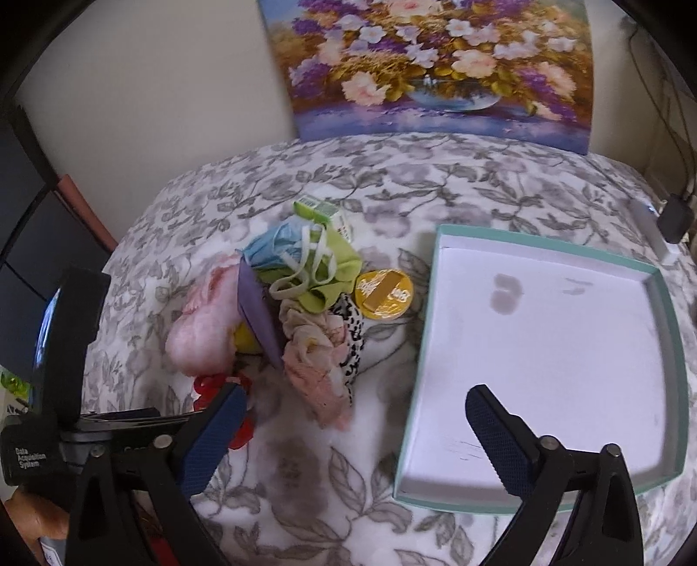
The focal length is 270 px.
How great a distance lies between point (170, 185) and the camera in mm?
600

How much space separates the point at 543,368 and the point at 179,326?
12.17 inches

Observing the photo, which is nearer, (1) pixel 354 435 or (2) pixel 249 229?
(1) pixel 354 435

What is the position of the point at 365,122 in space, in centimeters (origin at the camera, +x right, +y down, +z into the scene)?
(2.3, -35.2, 42.3)

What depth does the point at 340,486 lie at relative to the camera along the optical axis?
16.8cm

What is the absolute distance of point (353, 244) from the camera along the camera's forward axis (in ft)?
0.951

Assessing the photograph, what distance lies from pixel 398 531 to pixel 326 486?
0.214ft

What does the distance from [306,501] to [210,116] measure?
790mm

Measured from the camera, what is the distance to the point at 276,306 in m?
0.185

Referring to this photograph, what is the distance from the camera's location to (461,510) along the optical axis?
0.396 ft

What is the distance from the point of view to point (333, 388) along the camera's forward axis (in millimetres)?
145

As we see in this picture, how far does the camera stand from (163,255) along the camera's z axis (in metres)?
0.389

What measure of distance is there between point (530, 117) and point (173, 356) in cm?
62.0

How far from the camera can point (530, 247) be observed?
0.720 ft

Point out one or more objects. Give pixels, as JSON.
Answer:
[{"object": "tray", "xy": [666, 304]}]

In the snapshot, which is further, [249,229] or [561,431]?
[249,229]

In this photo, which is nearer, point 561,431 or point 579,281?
point 561,431

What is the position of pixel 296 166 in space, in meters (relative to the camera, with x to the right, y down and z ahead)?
(-0.101, -0.251, 0.424)
